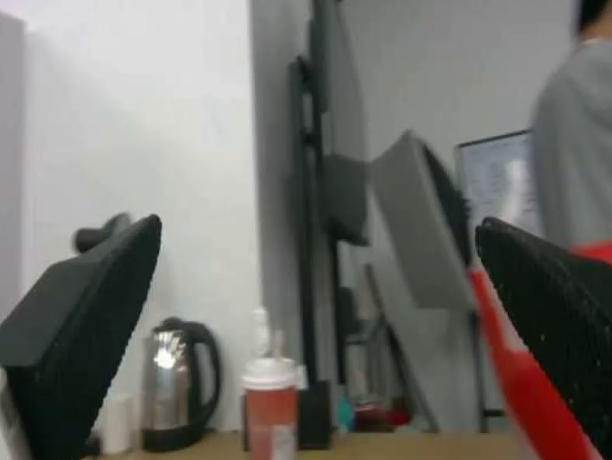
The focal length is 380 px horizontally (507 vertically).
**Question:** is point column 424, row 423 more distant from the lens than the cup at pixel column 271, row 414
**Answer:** yes

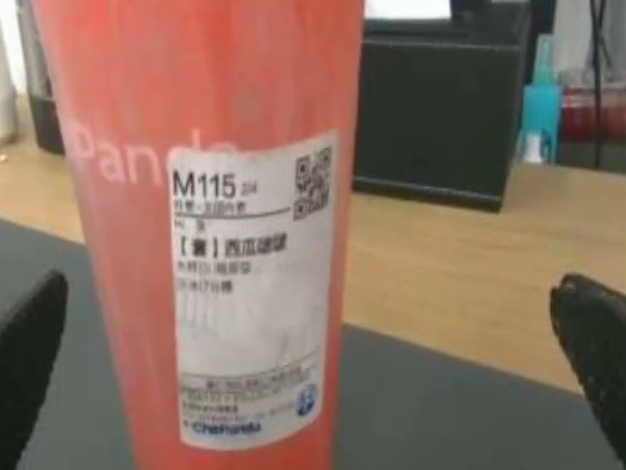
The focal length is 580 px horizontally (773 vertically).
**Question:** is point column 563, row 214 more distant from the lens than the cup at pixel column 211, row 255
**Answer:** yes

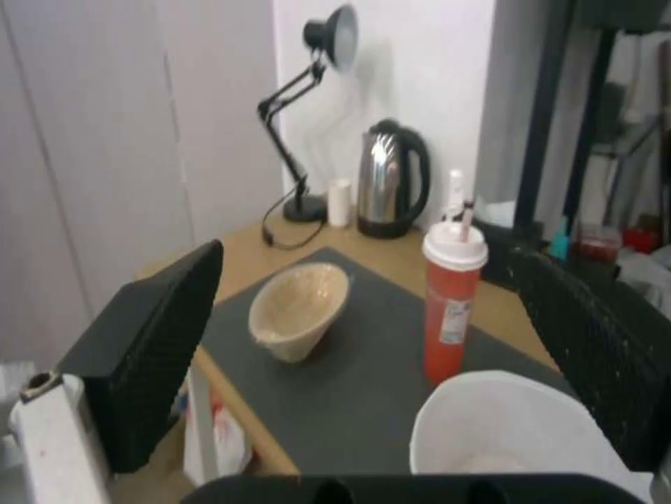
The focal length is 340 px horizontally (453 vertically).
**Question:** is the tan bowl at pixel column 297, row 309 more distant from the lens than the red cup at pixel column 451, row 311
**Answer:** yes

